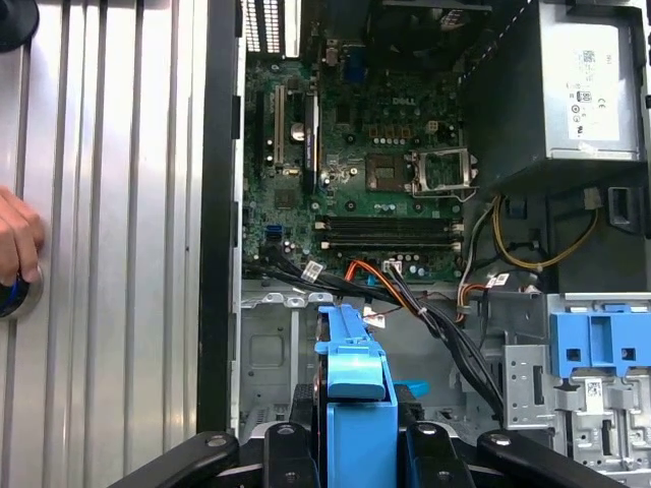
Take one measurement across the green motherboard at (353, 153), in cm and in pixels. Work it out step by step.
Actual span ≈ 21.3 cm
Endpoints: (348, 264), (358, 72)
Span in pixels = √((358 − 348)² + (264 − 72)²) = 192 px
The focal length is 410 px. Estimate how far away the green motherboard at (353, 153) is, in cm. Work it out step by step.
Distance = focal length × actual span / span in pixels = 410 × 21.3 / 192 = 45.5 cm
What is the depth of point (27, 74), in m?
0.44
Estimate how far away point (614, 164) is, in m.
0.32
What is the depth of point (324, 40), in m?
0.41
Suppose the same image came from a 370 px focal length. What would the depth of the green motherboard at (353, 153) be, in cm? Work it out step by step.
Distance = focal length × actual span / span in pixels = 370 × 21.3 / 192 = 41.0 cm
